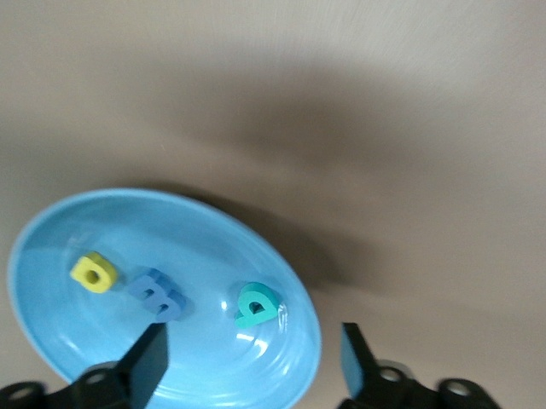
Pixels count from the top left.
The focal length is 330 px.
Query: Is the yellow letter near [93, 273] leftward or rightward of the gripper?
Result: Left.
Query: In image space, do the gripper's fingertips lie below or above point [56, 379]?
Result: Above.
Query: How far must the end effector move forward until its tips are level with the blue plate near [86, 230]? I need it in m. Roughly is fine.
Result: 0.04 m.
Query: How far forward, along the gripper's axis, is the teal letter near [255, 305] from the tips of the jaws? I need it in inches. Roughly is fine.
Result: 2 in.
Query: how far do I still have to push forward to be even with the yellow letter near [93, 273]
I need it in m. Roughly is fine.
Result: 0.06 m.
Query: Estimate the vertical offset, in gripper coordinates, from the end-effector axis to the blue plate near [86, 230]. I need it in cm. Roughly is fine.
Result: 5 cm up.
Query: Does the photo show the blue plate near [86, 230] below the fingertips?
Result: No.
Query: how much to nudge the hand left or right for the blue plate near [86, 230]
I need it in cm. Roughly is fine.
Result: 11 cm left.
